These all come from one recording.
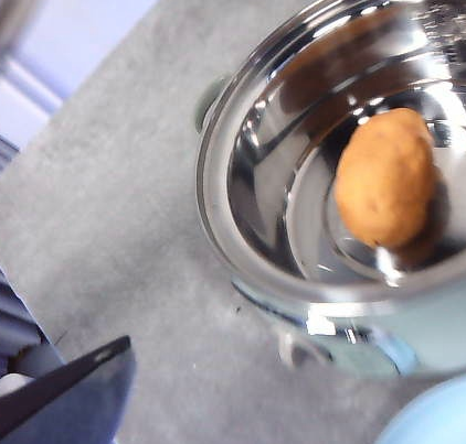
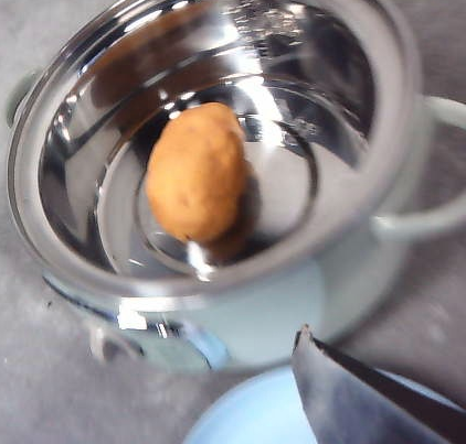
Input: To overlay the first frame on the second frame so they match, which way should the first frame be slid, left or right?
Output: Left
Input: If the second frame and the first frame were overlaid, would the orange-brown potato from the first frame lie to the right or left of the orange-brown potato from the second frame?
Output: Right
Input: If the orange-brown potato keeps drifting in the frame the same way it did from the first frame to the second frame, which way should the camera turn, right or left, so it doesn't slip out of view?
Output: Left
